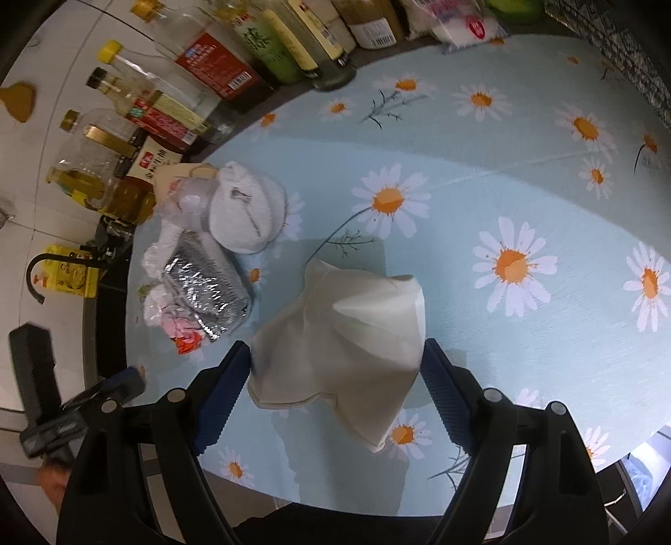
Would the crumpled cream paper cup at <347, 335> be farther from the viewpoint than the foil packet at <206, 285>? Nope
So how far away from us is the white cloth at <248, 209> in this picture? Around 0.177 m
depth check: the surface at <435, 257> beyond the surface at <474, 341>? Yep
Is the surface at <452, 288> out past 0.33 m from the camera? Nope
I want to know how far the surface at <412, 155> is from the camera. Around 0.176 m
